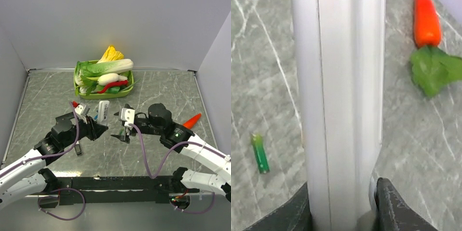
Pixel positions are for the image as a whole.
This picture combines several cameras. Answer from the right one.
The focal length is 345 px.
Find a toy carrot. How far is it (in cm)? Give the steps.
Location: (426, 14)
Endpoints: (414, 15), (436, 13)
Apparent span = sqrt((436 - 414)^2 + (15 - 13)^2) = 22 px
Real span: about 3.9 cm
Distance from the camera = focal length * real span / apparent span = 345 * 3.9 / 22 = 61.2 cm
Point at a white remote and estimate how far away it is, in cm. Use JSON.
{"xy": [338, 89], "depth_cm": 8.0}
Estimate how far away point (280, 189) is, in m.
0.36
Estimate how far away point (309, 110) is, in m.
0.08
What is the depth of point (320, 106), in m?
0.08
